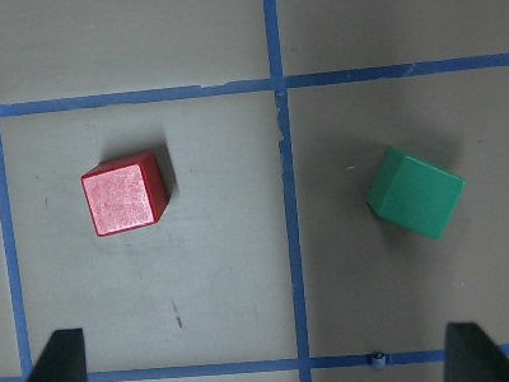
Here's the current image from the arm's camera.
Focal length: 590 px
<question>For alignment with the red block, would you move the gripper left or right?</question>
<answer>Left</answer>
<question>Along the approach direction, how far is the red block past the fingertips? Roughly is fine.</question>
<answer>11 in</answer>
